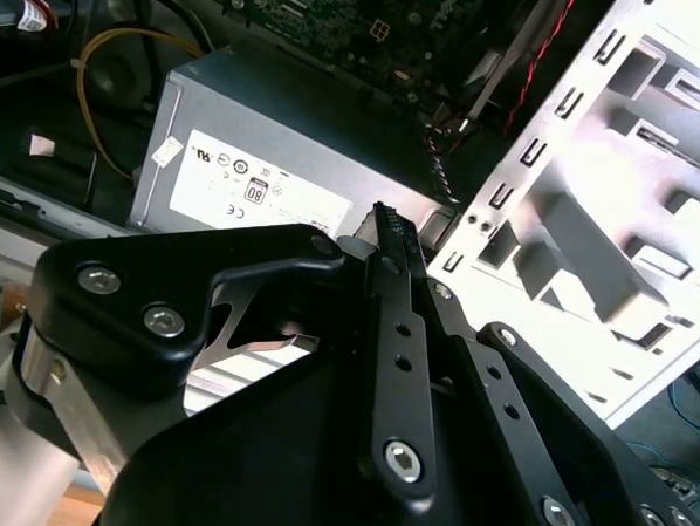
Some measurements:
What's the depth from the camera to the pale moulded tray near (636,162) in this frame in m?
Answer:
0.352 m
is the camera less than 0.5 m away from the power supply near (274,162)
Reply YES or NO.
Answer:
YES
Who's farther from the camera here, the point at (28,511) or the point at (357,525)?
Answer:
the point at (28,511)
